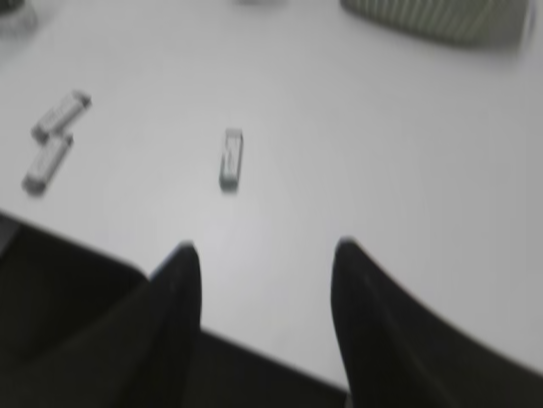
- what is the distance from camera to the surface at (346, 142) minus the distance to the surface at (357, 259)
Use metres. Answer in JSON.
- {"value_m": 0.285}
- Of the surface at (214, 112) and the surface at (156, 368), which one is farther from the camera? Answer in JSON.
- {"value": "surface at (214, 112)"}
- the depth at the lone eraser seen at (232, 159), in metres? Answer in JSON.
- {"value_m": 0.366}
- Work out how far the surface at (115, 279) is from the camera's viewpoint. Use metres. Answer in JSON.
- {"value_m": 0.328}
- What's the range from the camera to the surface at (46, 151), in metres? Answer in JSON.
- {"value_m": 0.370}
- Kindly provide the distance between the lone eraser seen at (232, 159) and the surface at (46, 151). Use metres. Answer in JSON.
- {"value_m": 0.164}
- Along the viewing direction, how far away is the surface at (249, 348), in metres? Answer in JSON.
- {"value_m": 0.302}
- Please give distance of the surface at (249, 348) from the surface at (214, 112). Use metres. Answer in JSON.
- {"value_m": 0.218}
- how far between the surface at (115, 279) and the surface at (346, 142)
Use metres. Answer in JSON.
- {"value_m": 0.232}
